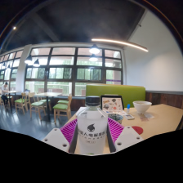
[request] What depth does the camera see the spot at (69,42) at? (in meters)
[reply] about 2.700m
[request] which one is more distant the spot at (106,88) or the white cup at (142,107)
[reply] the spot at (106,88)
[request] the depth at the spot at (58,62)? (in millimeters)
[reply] about 2914mm
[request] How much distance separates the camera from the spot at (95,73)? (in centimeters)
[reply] about 320.3cm
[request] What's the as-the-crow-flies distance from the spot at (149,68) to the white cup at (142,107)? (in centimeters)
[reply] about 161.9cm
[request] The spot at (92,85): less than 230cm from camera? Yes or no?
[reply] yes
